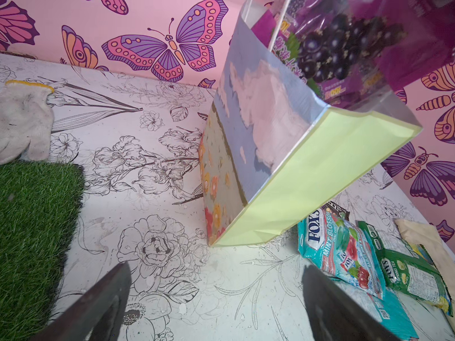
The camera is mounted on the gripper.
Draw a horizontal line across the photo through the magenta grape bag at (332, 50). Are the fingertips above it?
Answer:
no
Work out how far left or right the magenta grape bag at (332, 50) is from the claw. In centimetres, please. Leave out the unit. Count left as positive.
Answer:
-10.8
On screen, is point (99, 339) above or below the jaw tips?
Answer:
below
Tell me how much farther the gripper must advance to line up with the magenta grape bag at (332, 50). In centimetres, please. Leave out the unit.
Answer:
14.3
